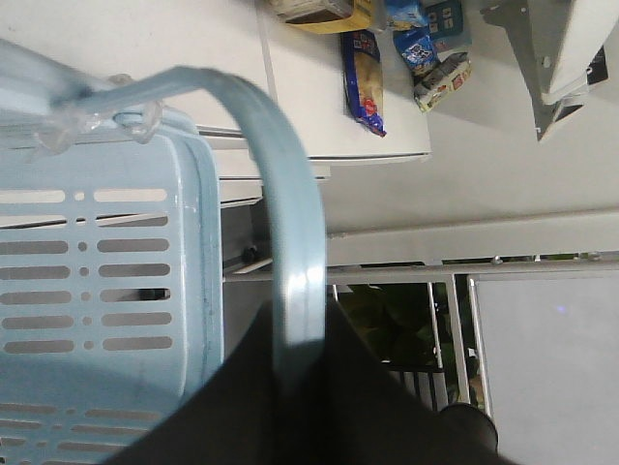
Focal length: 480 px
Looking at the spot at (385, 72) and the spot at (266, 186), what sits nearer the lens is the spot at (266, 186).
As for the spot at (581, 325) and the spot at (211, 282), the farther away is the spot at (581, 325).
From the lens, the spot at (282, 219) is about nine centimetres away.
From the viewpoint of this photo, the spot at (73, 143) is thirty centimetres away.
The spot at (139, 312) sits thirty-one centimetres from the camera.
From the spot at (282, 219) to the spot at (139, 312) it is twenty-five centimetres.
